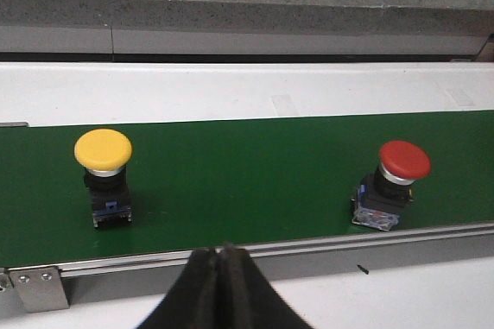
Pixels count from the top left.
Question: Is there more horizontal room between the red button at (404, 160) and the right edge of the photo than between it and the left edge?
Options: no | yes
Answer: no

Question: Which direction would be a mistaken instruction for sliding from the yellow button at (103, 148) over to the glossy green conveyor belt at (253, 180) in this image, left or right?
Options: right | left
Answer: left

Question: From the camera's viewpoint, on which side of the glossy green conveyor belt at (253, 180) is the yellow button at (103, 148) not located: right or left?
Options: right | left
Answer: right

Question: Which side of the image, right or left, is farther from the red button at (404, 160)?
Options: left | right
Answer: left

